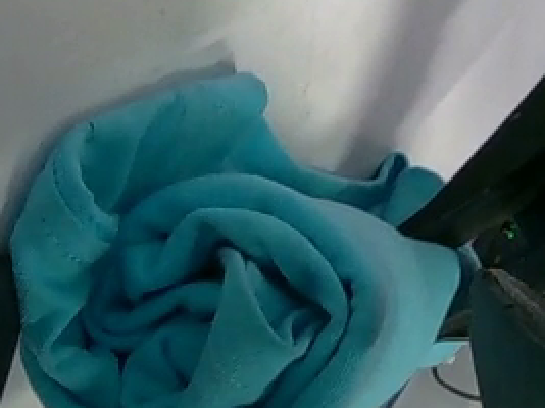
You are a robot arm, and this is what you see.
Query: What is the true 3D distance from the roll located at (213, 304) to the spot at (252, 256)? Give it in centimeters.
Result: 1.2 cm
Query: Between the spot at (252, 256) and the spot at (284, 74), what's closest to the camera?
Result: The spot at (252, 256)
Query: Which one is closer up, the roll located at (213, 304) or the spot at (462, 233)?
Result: The roll located at (213, 304)
